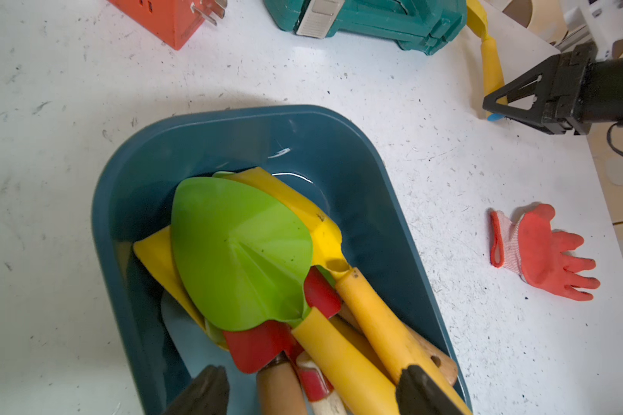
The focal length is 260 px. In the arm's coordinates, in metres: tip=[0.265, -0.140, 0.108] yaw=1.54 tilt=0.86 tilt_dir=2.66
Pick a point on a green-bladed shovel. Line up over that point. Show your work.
Green-bladed shovel: at (237, 257)
Where the gripper would land: (276, 360)
Gap right in the image: about -0.023 m
Gap up in the image: about 0.046 m
Image right, in the arm's axes = (cos(yaw), sin(yaw)) = (cos(1.54), sin(1.54)) = (0.031, 1.000)
Image up, in the arm's axes = (-sin(yaw), cos(yaw)) = (-1.000, 0.031)
Move = gap right * image right + gap up * image up = -0.023 * (0.031, 1.000) + 0.046 * (-1.000, 0.031) = (-0.047, -0.022) m
New position = tip + move = (0.265, -0.140) + (-0.047, -0.022) = (0.218, -0.162) m
Length of the move = sqrt((-0.047)^2 + (-0.022)^2) = 0.052 m
Lined up to begin with (within 0.02 m)? 0.052 >= 0.02, so no
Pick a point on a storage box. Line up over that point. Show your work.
Storage box: at (305, 132)
Where the gripper would land: (276, 360)
Gap right in the image: about 0.022 m
Gap up in the image: about 0.141 m
Image right, in the arm's axes = (cos(yaw), sin(yaw)) = (cos(1.54), sin(1.54)) = (0.031, 1.000)
Image up, in the arm's axes = (-sin(yaw), cos(yaw)) = (-1.000, 0.031)
Move = gap right * image right + gap up * image up = 0.022 * (0.031, 1.000) + 0.141 * (-1.000, 0.031) = (-0.140, 0.026) m
New position = tip + move = (0.265, -0.140) + (-0.140, 0.026) = (0.125, -0.114) m
Length of the move = sqrt((-0.140)^2 + 0.026^2) = 0.142 m
Lined up to begin with (within 0.02 m)? 0.142 >= 0.02, so no
